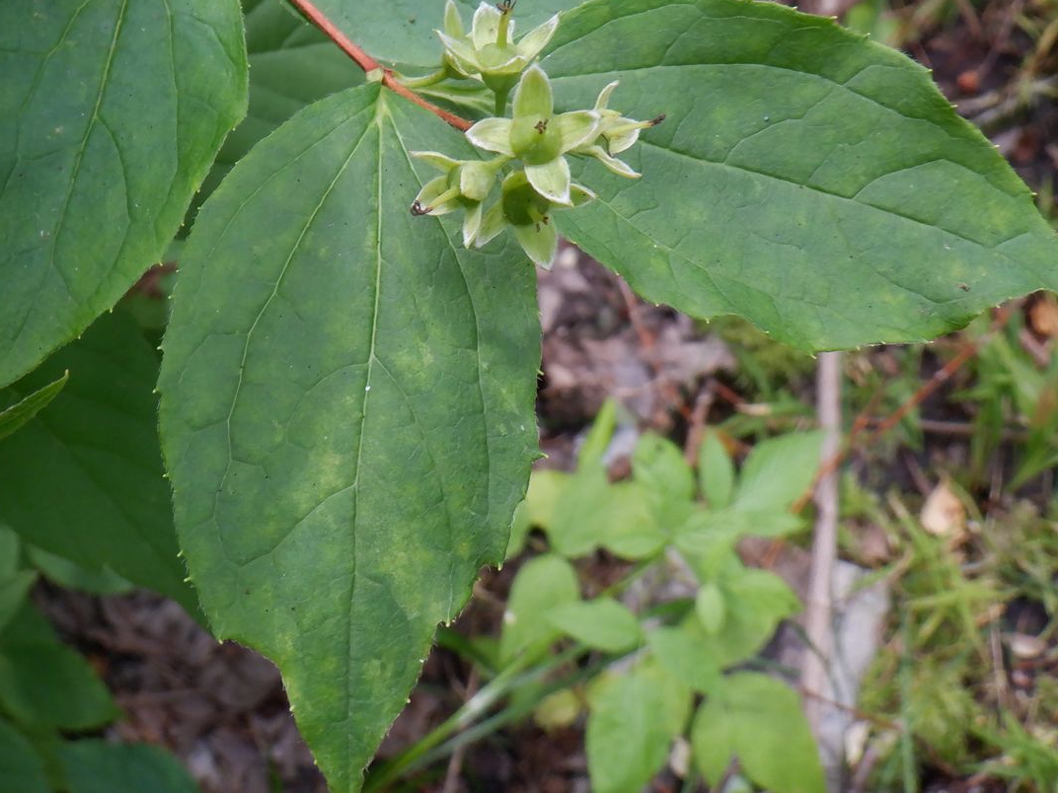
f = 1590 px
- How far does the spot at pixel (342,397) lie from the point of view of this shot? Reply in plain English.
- From the lens, the spot at pixel (342,397) is about 179mm away.
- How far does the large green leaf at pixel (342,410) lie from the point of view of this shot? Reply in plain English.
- From the lens, the large green leaf at pixel (342,410) is about 178mm away.
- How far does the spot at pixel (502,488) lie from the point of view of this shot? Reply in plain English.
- From the lens, the spot at pixel (502,488) is about 180mm away.
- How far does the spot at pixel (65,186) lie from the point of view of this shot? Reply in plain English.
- From the lens, the spot at pixel (65,186) is about 184mm away.
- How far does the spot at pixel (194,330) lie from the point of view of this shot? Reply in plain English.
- From the lens, the spot at pixel (194,330) is about 180mm away.
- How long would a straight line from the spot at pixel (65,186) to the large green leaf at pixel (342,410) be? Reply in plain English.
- The straight-line distance between the spot at pixel (65,186) and the large green leaf at pixel (342,410) is 42mm.
